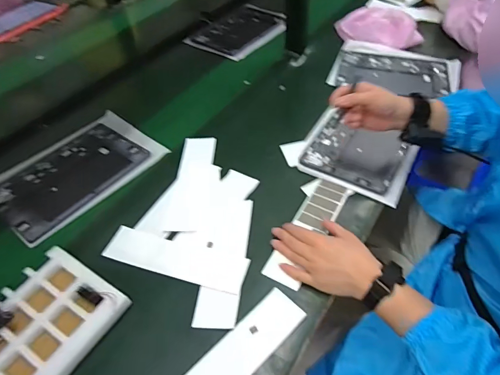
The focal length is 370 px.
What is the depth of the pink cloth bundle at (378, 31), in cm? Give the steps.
Edge pixels: (335, 23), (422, 38)
True size ≈ 23.6 cm
Apparent size = √((422 - 335)² + (38 - 23)²) = 88 px
Depth = focal length × true size / apparent size = 370 × 23.6 / 88 = 99.2 cm
